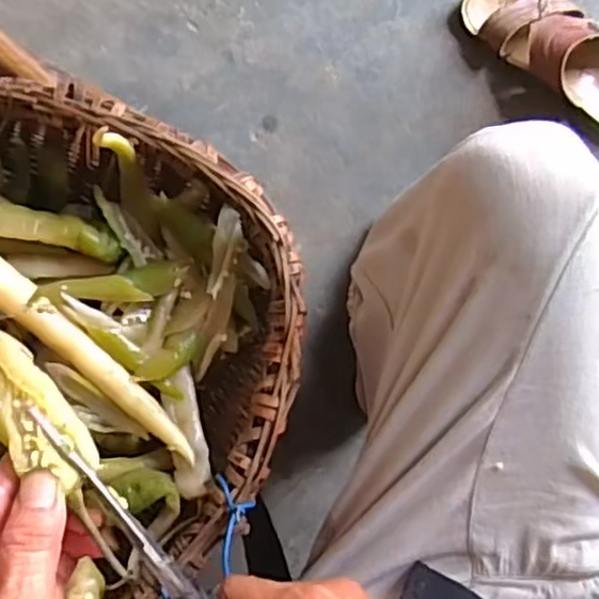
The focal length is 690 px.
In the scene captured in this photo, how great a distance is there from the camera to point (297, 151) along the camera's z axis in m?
0.845

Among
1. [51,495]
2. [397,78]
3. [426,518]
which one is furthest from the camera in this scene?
[397,78]

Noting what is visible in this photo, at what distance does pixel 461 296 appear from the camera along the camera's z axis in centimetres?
37.2

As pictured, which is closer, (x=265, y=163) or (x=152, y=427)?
(x=152, y=427)

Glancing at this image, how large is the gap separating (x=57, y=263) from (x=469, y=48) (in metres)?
0.606

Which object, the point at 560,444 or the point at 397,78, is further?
the point at 397,78

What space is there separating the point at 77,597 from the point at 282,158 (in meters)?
0.569

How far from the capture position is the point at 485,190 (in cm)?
36.3

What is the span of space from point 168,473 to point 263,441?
0.232ft

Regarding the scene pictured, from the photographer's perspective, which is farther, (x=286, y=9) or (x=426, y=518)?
(x=286, y=9)

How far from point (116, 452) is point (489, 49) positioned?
0.661 m

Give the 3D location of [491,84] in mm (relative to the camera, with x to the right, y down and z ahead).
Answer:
(235, -262, 845)

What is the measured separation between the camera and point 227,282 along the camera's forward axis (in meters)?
0.439

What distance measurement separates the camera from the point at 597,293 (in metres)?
0.365

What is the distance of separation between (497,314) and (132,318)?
22.5 cm

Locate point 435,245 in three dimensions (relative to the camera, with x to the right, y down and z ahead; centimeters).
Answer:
(7.6, -3.0, 38.6)

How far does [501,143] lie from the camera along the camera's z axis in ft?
1.202

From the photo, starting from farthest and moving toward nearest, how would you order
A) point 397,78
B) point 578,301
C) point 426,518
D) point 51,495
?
point 397,78
point 426,518
point 578,301
point 51,495

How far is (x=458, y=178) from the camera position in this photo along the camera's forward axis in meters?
0.376

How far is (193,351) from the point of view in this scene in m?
0.447

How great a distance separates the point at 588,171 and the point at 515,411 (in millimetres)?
133

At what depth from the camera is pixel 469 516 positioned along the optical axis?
15.60 inches

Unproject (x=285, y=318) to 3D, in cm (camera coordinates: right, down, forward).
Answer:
(-0.8, 1.1, 40.5)
